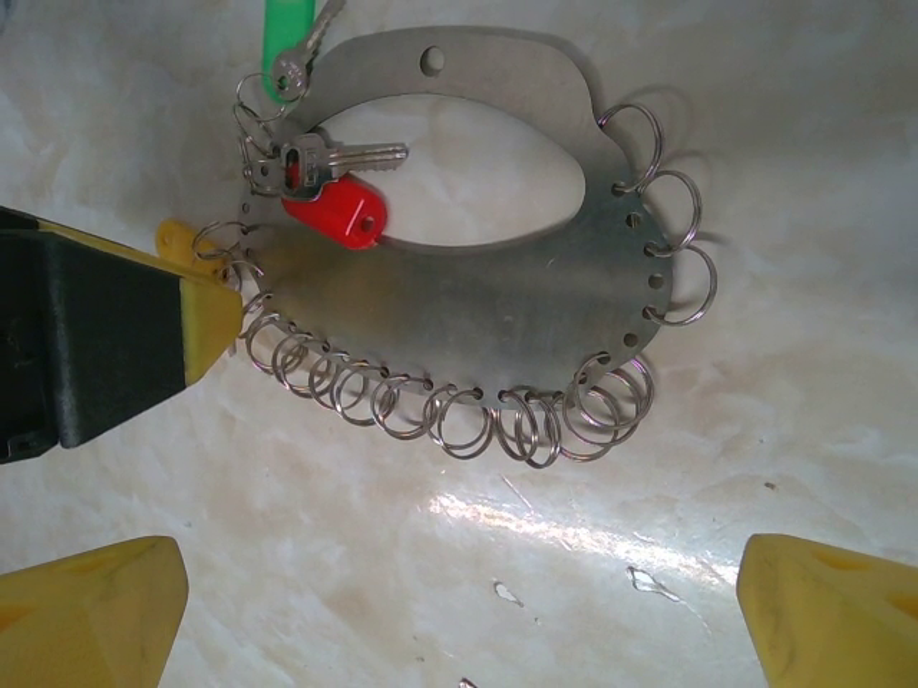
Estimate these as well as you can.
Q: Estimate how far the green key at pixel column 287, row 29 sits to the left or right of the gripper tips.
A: Left 6.3 cm
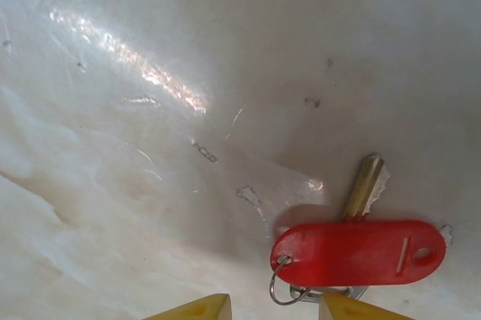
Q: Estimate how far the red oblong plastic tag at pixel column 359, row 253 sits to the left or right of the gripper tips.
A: Right 2.3 cm
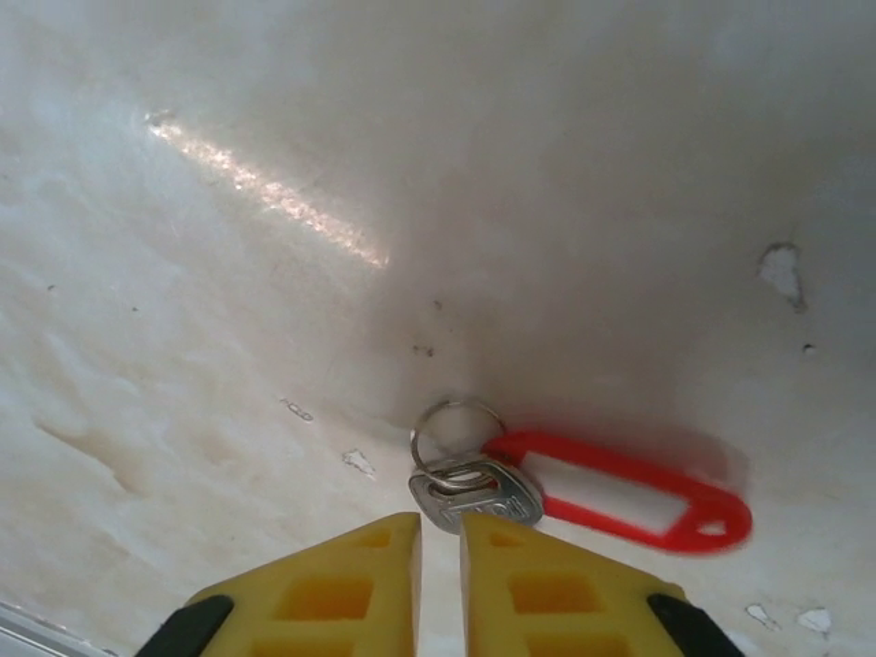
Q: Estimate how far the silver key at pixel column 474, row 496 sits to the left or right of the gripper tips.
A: Right 0.6 cm
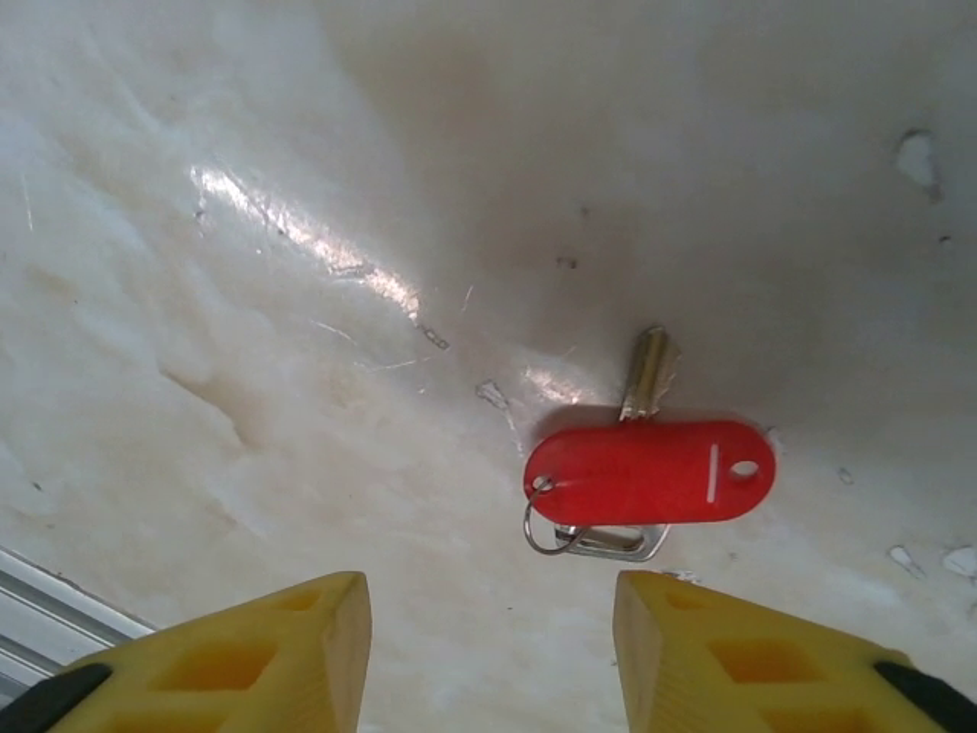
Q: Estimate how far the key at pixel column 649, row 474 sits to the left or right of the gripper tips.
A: Right 3.1 cm
